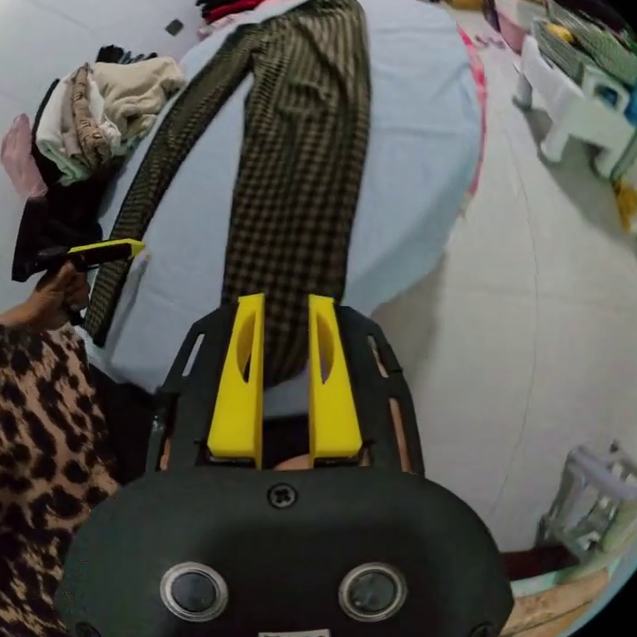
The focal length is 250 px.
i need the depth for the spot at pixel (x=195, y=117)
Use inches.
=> about 18.2 inches
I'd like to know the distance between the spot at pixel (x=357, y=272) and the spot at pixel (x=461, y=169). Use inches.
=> about 8.6 inches
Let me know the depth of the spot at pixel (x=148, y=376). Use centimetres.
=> about 44.9 centimetres
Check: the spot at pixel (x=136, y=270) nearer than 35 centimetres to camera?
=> no
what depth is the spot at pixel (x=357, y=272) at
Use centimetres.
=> about 31.9 centimetres
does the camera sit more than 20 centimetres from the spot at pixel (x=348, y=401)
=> no
